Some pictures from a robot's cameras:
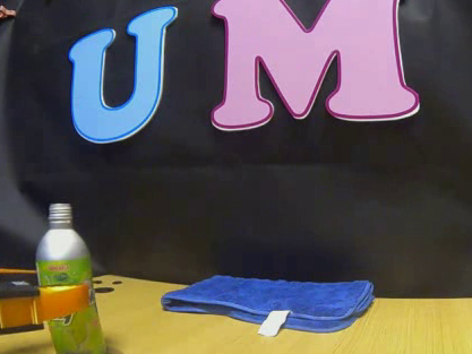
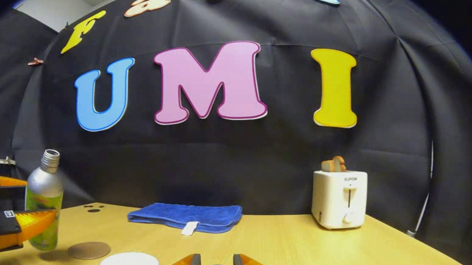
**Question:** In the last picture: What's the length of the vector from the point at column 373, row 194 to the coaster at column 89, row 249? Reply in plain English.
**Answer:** The segment joining the point at column 373, row 194 and the coaster at column 89, row 249 has a length of 32.8 in.

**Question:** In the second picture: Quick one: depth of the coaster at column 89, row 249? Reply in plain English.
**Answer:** From the lens, the coaster at column 89, row 249 is about 9.8 in away.

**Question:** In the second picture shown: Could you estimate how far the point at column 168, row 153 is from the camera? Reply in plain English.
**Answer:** The point at column 168, row 153 appears at a camera distance of 26.3 in.

